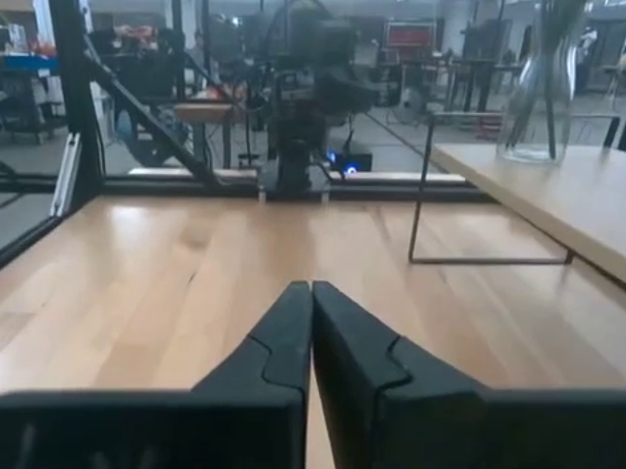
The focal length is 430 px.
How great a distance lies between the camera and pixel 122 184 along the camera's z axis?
2.401 ft

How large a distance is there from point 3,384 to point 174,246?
26.7 centimetres

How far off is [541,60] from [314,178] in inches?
15.57

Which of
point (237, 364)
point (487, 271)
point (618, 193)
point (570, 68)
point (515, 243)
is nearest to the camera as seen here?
point (237, 364)

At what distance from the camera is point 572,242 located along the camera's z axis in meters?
0.263

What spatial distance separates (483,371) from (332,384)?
0.319 meters

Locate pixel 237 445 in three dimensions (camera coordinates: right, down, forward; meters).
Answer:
(-0.006, 0.017, 0.034)

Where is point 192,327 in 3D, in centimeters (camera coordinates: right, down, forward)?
(-11.2, 8.6, 39.1)

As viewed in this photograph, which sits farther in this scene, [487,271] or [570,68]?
[487,271]

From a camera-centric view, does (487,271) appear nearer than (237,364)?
No

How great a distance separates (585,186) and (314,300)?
32.3 cm

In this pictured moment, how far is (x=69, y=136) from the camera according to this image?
26.91 inches

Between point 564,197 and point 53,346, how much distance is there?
0.418m

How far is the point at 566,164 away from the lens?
0.413m

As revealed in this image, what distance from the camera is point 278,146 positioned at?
0.721m

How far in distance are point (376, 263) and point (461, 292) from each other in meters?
0.102

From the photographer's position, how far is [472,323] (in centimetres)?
42.9

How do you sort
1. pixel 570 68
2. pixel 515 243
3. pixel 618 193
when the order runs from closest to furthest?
pixel 618 193
pixel 570 68
pixel 515 243

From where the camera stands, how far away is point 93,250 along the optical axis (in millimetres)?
524

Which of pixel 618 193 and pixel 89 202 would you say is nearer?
pixel 618 193

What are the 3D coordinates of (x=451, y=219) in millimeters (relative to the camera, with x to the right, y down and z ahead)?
(208, -22, 679)

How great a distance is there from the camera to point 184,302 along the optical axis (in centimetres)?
43.1

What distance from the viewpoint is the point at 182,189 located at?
28.88 inches
